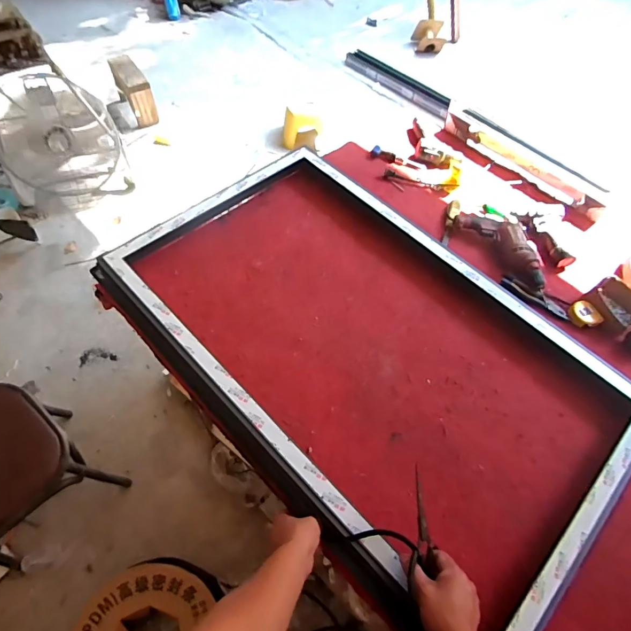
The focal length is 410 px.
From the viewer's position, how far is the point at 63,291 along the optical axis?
188.9 centimetres

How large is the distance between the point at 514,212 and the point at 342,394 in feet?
2.584

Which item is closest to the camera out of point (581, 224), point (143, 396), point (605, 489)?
point (605, 489)

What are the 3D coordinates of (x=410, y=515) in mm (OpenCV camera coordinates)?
(180, 381, 756)

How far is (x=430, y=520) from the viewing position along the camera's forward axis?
786 mm

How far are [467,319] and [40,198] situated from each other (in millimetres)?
2170

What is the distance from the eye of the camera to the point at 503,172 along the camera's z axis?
1411 mm

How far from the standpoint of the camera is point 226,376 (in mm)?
811

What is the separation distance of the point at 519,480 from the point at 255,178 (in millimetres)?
982

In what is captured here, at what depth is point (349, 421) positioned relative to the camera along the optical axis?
0.853 m

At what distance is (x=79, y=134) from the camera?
239.6cm

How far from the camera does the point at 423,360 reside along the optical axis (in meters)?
0.953

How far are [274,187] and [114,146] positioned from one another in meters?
1.615

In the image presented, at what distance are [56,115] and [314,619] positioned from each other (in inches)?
95.05

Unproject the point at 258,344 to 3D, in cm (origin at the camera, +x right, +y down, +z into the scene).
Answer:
(-13.1, 6.9, 93.1)

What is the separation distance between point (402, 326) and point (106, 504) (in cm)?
122.6

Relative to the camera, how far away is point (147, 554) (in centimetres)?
134.8

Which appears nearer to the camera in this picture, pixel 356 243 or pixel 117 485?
pixel 356 243

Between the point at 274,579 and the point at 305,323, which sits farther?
the point at 305,323

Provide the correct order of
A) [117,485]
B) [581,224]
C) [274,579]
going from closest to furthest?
[274,579]
[581,224]
[117,485]

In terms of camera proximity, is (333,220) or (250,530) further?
(250,530)

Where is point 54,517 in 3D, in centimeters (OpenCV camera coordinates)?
(-94.5, 73.4, 140.4)

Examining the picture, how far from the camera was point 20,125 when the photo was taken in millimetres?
2197
